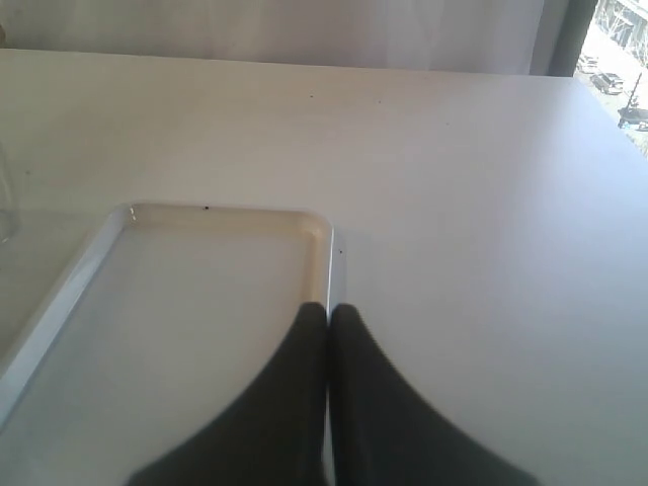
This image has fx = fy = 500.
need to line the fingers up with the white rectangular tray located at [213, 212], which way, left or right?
left
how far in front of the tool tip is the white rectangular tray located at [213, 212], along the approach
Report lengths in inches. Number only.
11.3
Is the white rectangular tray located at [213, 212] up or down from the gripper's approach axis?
down
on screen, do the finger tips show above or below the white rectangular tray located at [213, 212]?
below
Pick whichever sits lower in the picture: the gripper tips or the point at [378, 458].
the point at [378, 458]
